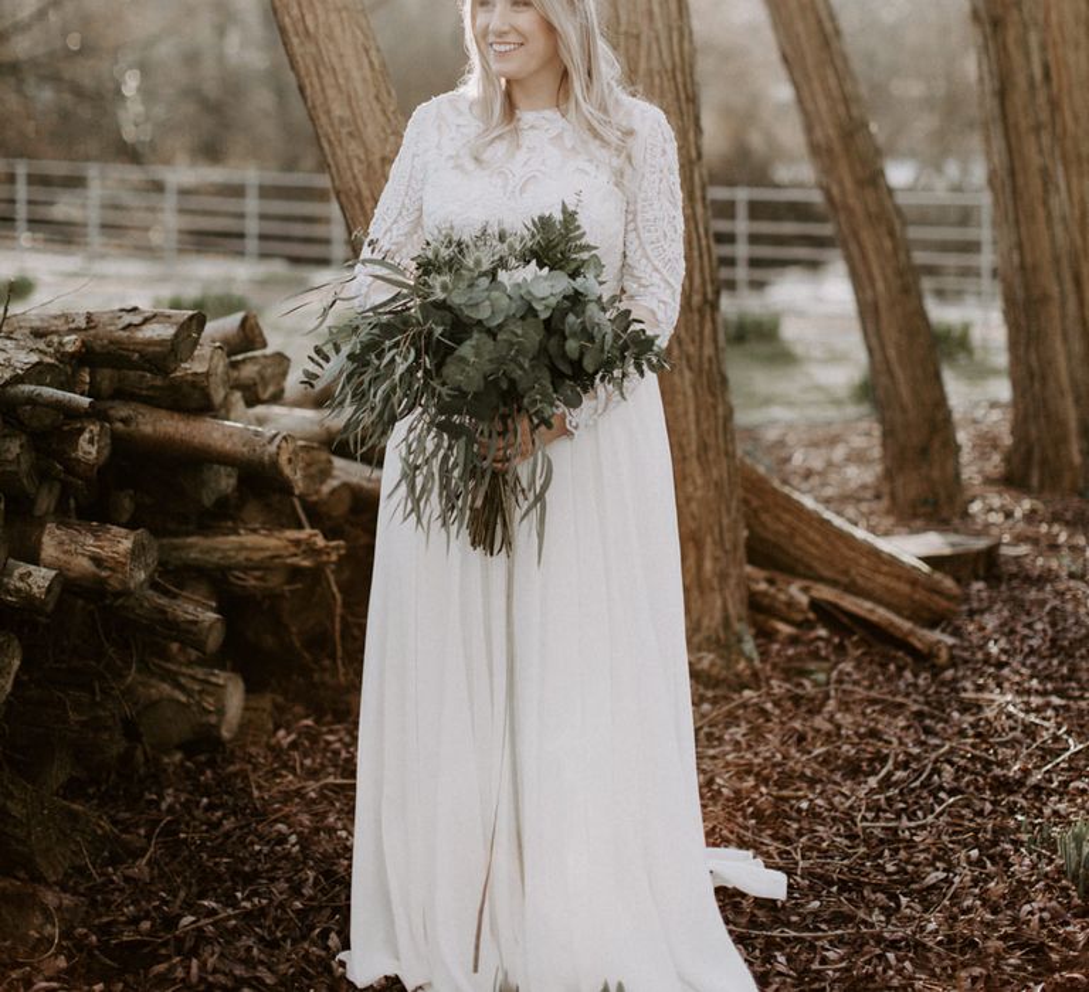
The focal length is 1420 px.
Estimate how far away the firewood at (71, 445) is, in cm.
390.2
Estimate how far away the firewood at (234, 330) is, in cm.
497.7
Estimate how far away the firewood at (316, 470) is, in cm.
482.4
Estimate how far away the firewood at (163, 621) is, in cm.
427.0
